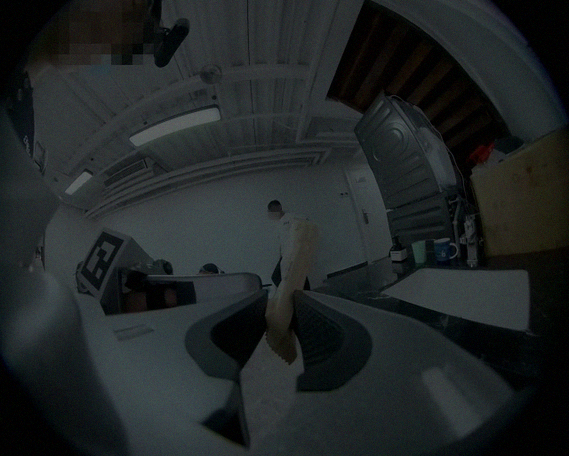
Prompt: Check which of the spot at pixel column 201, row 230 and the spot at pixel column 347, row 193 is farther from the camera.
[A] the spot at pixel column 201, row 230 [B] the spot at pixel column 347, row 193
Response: [B]

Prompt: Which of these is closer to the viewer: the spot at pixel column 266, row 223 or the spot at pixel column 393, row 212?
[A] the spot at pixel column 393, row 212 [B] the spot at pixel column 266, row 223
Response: [A]

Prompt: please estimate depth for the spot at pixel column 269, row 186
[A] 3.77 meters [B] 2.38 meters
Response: [B]

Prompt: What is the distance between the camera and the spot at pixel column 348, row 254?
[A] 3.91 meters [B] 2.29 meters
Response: [B]

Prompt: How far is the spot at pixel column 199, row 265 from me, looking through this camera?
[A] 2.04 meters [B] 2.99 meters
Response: [A]

